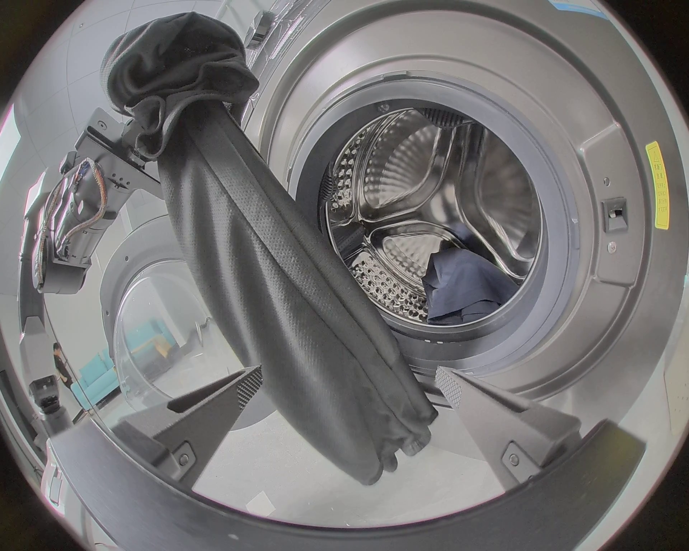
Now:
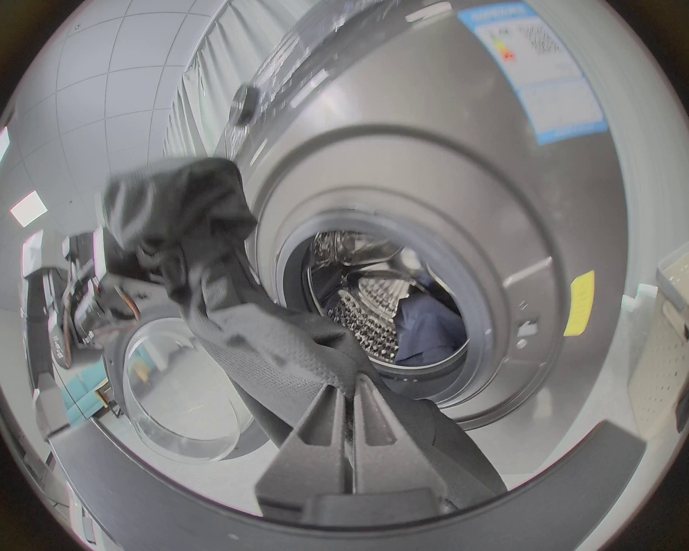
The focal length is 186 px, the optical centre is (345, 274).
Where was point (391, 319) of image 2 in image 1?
[420, 283]
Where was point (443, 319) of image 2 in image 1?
[485, 270]
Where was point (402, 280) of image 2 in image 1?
[433, 235]
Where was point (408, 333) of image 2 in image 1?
[443, 289]
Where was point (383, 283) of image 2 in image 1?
[411, 243]
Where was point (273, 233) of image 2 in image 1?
[286, 150]
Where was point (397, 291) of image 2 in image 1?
[427, 251]
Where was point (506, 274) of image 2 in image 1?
[578, 136]
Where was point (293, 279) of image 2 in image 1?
[308, 211]
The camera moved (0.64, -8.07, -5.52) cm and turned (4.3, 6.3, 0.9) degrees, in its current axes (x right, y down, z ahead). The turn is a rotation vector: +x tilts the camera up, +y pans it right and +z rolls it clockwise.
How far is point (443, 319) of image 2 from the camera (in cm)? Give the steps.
Same point in image 1: (485, 270)
Lens distortion: too large to triangulate
Depth ≈ 35.0 cm
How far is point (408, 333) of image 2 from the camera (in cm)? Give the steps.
Same point in image 1: (443, 289)
Lens distortion: too large to triangulate
Depth ≈ 38.2 cm
